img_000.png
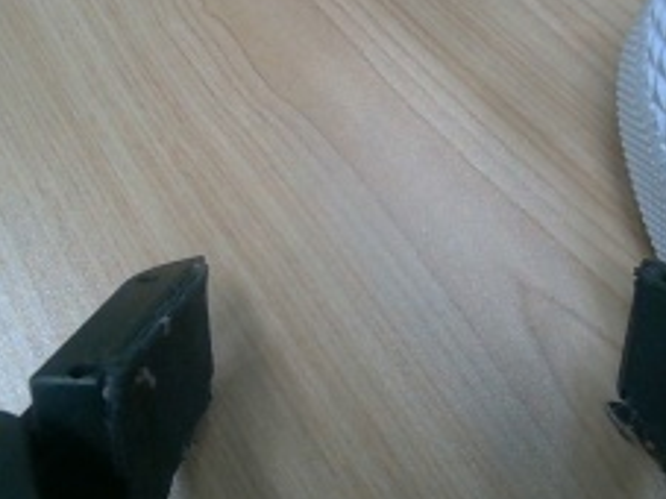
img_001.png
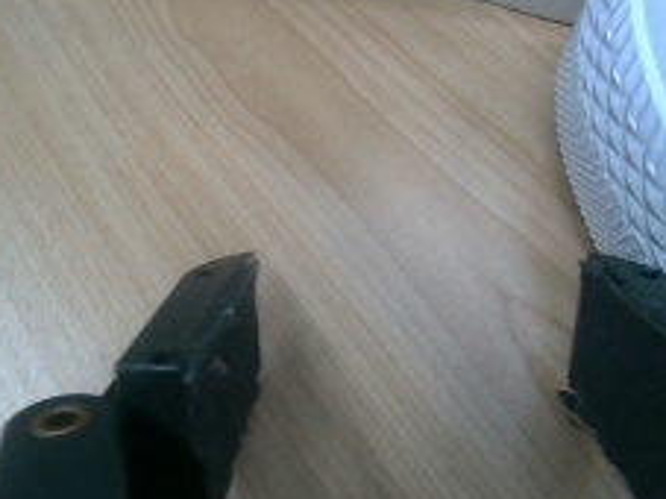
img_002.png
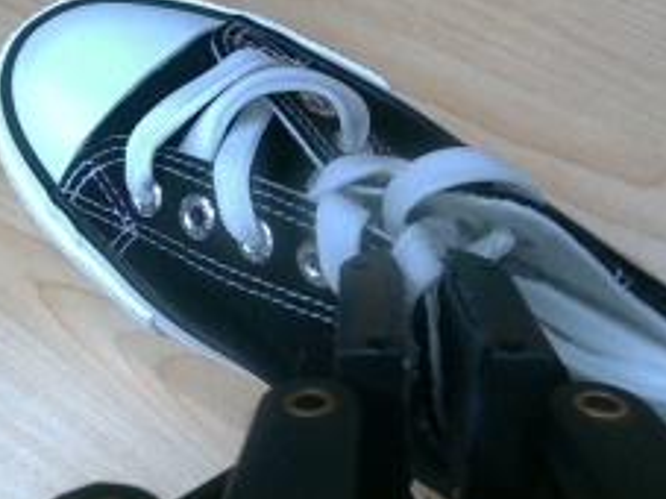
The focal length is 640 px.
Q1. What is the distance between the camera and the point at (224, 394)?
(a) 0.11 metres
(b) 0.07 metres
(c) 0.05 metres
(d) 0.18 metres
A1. (d)

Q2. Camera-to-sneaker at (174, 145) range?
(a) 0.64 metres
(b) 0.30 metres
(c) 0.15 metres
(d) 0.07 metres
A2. (c)

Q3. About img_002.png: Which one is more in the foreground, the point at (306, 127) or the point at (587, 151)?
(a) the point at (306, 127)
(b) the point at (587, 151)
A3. (a)

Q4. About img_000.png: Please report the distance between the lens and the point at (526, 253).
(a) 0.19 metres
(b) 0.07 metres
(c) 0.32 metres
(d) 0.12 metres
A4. (d)

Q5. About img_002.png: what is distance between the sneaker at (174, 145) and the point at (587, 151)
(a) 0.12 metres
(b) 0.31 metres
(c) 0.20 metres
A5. (a)

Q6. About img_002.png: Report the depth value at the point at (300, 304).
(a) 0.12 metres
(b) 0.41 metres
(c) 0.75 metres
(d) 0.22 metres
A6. (a)

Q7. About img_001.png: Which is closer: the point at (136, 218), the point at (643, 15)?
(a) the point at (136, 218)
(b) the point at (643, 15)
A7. (b)

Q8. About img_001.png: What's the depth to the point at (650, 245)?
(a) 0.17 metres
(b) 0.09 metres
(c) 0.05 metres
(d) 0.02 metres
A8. (b)

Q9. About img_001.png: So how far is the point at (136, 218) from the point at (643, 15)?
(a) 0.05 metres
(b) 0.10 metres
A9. (b)

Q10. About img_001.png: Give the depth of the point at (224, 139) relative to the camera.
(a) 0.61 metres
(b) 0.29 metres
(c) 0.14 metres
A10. (c)

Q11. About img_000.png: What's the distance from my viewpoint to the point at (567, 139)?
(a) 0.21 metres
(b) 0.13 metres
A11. (b)

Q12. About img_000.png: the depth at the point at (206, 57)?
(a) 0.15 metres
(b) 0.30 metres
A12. (a)

